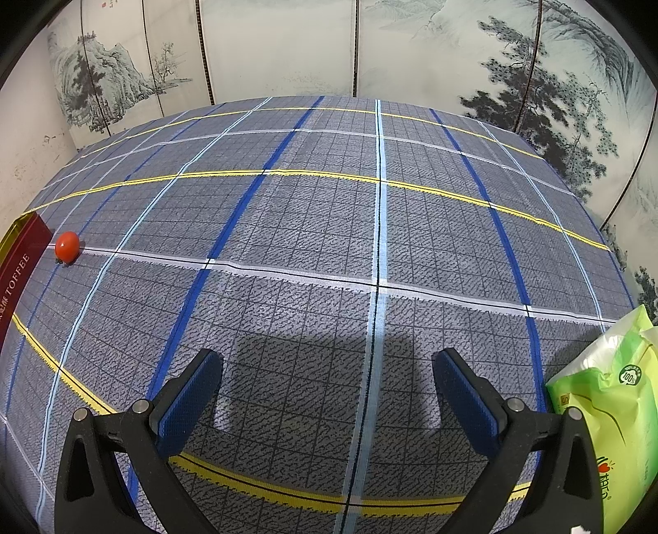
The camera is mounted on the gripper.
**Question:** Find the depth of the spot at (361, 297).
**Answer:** 132 millimeters.

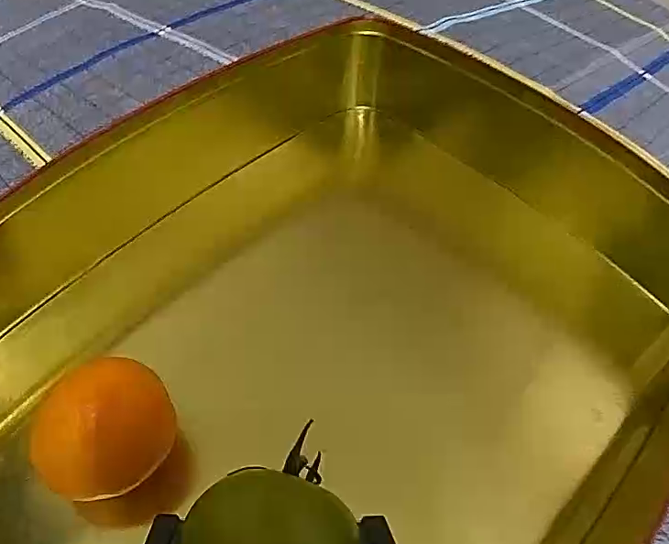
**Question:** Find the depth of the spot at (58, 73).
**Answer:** 278 millimeters.

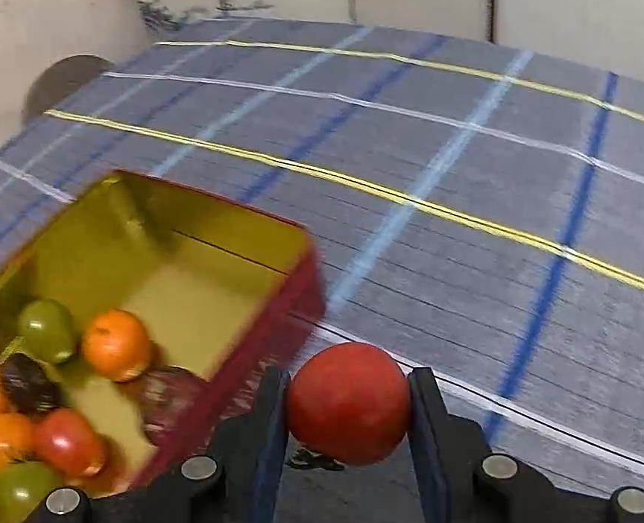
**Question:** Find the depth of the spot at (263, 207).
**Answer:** 310 millimeters.

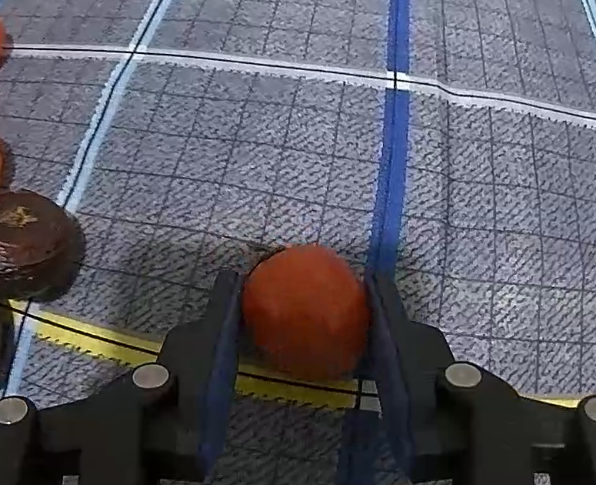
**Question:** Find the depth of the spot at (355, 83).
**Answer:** 163 millimeters.

